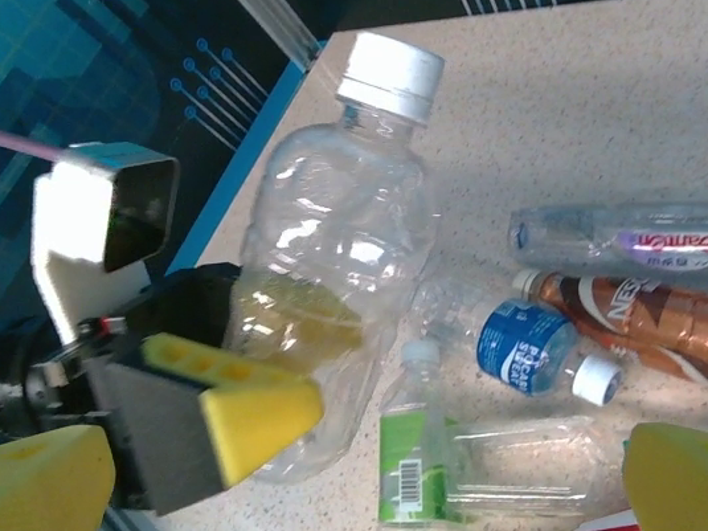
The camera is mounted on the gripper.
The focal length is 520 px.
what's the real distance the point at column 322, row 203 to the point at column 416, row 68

5.1 centimetres

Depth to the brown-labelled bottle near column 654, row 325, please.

32.0 centimetres

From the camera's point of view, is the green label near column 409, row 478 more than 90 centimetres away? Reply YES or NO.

NO

